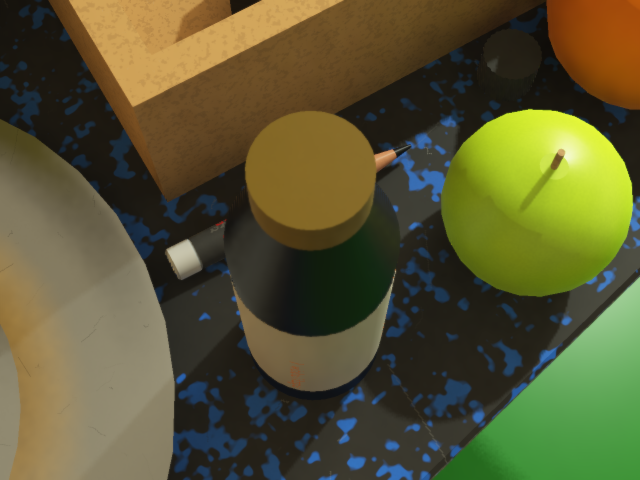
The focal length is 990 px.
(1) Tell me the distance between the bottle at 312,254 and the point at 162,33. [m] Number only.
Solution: 0.194
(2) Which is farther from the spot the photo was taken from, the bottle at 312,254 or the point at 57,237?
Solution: point at 57,237
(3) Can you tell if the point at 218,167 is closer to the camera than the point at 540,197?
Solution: No.
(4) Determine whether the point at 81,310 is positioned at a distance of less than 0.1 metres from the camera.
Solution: No.
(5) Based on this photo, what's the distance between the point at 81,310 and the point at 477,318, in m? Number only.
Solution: 0.142
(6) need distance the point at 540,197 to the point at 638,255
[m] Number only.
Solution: 0.076
